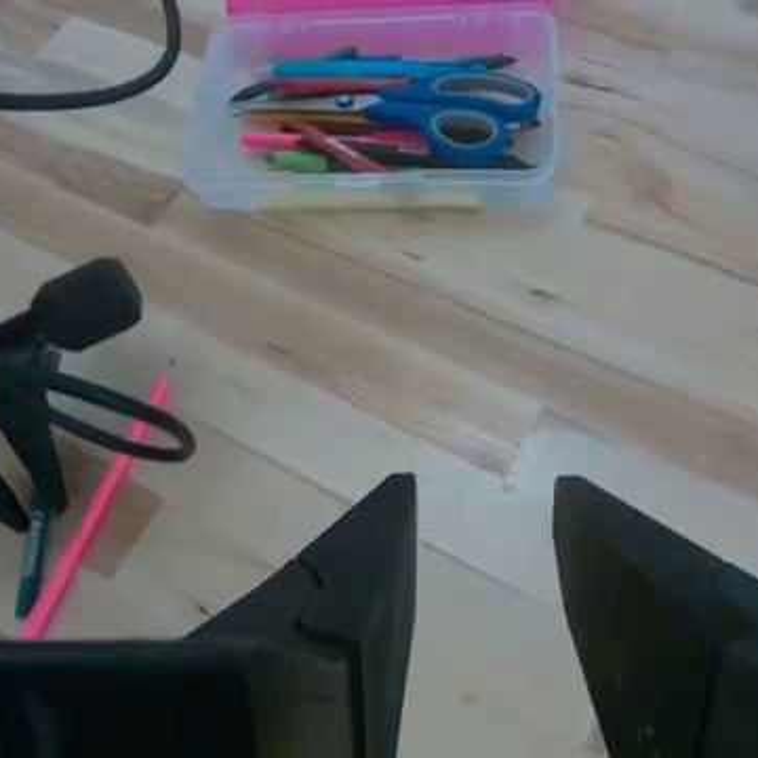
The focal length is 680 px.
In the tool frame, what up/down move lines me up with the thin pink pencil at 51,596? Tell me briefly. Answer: Shift 0.157 meters down.
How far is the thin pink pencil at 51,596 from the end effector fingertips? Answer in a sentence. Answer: The straight-line distance between the gripper tips and the thin pink pencil at 51,596 is 0.302 meters.
